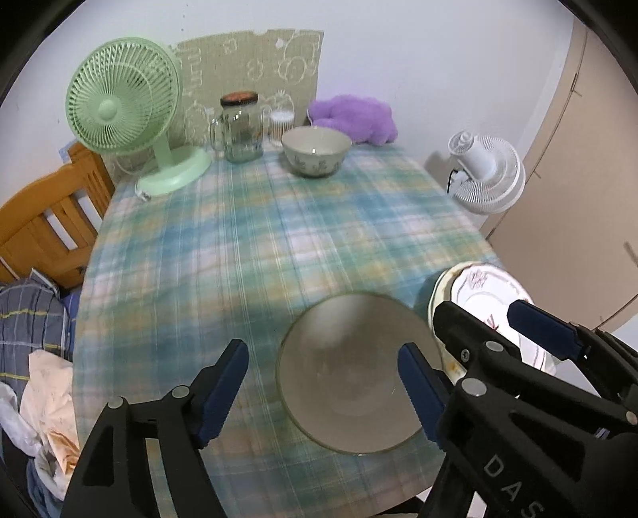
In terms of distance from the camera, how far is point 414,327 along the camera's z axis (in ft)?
0.613

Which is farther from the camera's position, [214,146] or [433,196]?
[214,146]

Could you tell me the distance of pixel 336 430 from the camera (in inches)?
5.68

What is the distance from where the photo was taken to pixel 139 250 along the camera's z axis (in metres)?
0.302

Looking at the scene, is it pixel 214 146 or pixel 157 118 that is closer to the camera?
pixel 157 118

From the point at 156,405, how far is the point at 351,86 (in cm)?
67.9

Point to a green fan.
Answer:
[119,107]

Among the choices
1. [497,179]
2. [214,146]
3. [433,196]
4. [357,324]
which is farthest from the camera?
[497,179]

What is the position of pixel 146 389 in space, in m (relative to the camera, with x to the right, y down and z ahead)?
(-0.197, 0.126, 0.201)

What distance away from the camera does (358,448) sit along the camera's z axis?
13.5 cm

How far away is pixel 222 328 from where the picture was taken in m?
0.256

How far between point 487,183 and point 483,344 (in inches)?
29.97

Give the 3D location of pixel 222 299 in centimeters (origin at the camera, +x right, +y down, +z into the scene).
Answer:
(-11.8, 2.6, 27.7)

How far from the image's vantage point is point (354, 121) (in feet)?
1.567

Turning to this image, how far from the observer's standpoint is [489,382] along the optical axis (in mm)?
61

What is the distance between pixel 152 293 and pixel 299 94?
1.729 ft

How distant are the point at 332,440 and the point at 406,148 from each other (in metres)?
0.814

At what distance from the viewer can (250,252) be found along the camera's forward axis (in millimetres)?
319

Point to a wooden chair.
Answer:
[48, 223]
